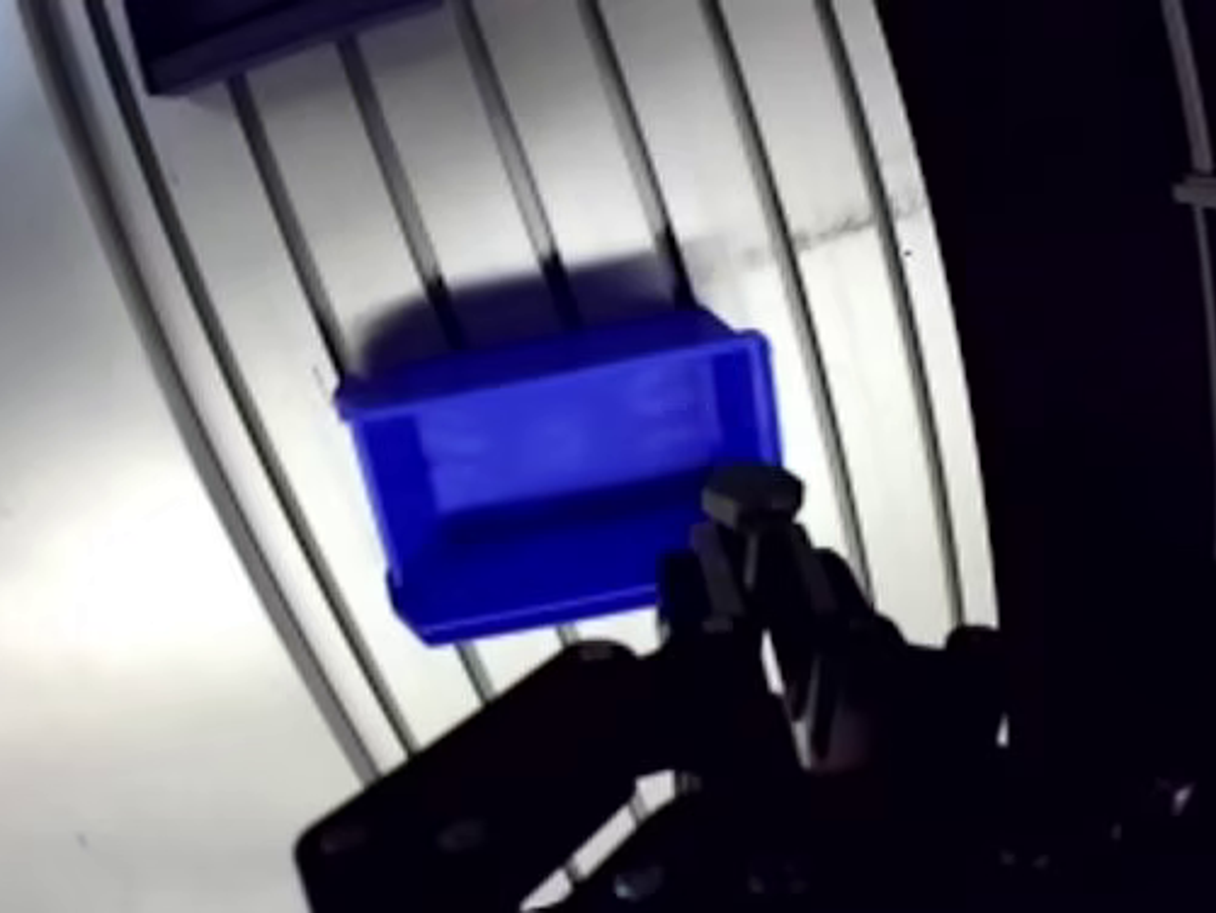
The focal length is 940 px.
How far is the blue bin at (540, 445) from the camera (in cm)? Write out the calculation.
Actual size ~ 16.8 cm
Edge pixels: (378, 512), (779, 437)
Size in pixels = sqrt((779 - 378)**2 + (512 - 437)**2) = 408 px
Depth = focal length * actual size / size in pixels = 940 * 16.8 / 408 = 38.7 cm
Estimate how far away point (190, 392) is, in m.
0.40
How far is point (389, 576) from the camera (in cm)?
39.8
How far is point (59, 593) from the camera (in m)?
0.41
